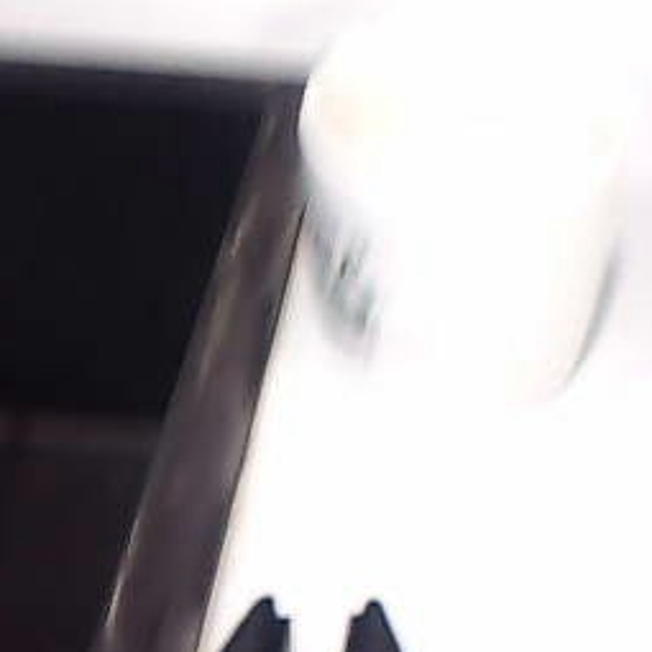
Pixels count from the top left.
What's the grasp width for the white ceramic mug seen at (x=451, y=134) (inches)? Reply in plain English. My estimate is 3.2 inches.
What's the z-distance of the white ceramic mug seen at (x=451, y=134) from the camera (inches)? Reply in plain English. It's about 14.0 inches away.
